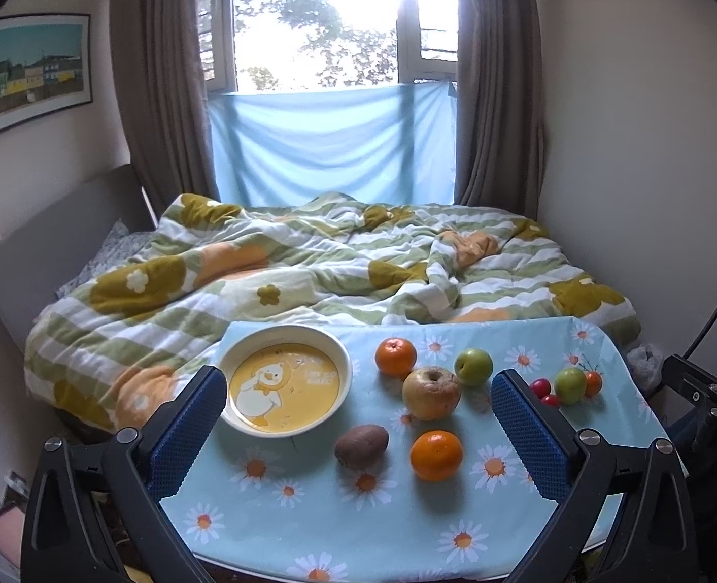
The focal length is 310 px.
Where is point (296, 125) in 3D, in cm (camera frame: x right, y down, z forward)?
(-32.3, -84.9, 142.5)

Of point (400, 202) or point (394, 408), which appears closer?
point (394, 408)

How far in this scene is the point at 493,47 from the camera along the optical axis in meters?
1.01

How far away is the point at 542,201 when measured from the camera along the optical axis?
4.414ft

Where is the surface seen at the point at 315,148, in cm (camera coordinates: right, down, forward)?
(-22.6, -74.4, 149.8)

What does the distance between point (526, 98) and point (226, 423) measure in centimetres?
170.3

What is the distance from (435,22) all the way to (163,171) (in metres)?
1.61

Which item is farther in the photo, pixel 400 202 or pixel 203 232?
pixel 400 202

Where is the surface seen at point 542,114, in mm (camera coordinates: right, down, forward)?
(902, -857, 1154)

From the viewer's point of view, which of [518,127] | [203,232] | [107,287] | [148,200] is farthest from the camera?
[148,200]

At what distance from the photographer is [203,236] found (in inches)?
40.85

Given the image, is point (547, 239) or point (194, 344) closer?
point (194, 344)

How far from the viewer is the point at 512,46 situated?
3.285ft

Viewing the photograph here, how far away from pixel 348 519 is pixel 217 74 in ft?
5.97

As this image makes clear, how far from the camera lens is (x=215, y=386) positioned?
10.1 cm

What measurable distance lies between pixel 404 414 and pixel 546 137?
1483 mm

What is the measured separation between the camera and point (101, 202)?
3.377ft

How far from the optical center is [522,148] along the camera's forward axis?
4.335 feet

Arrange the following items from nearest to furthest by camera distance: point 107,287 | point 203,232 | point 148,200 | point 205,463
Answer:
point 205,463 < point 107,287 < point 203,232 < point 148,200

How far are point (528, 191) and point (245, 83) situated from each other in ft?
5.23

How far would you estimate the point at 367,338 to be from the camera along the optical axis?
19.95 inches

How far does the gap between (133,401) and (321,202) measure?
3.704ft

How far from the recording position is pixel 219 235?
101.6 cm
